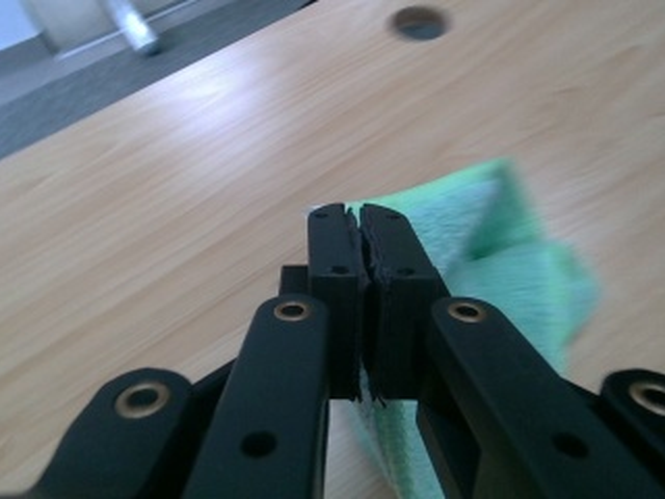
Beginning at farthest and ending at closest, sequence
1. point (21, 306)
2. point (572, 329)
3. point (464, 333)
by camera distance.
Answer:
1. point (21, 306)
2. point (572, 329)
3. point (464, 333)

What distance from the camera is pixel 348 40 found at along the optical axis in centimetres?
36.4

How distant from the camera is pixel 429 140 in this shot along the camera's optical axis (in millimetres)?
304

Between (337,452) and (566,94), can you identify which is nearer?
(337,452)

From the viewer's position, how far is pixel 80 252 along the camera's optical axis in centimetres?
27.3

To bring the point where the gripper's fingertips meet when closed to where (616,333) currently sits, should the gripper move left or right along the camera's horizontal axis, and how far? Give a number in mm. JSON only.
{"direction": "right", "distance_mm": 136}

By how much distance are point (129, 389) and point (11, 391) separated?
223mm

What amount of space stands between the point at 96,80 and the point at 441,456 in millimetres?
1762

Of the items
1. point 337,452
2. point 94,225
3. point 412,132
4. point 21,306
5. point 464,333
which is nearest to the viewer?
point 464,333

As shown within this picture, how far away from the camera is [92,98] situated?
4.808 ft

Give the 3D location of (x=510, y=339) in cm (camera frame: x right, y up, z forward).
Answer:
(2.8, -1.4, 7.2)

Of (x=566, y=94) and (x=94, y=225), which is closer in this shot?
(x=94, y=225)

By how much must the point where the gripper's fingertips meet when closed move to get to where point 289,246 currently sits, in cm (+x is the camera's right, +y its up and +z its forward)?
(-3.3, 0.4, 15.6)

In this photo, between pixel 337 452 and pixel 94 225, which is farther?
pixel 94 225

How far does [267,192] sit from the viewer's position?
28.9 cm

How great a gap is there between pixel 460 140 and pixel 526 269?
105 millimetres

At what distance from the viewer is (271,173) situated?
0.297 meters

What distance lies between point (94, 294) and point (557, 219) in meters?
0.274

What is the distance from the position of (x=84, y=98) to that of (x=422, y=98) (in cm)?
149.8

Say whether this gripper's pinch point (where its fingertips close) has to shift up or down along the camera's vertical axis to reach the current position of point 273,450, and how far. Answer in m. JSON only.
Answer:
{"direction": "down", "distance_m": 0.022}

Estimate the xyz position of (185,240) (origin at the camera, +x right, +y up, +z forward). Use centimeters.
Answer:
(-9.0, 0.6, 27.4)

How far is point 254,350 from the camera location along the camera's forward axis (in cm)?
6.9

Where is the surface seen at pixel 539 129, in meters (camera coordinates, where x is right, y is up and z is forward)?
(0.139, 0.080, 0.304)

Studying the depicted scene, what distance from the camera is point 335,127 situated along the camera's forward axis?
12.41 inches

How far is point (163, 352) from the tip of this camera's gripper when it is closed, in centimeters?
16.8

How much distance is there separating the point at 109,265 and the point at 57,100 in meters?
1.521

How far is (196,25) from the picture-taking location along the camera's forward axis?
5.324 feet
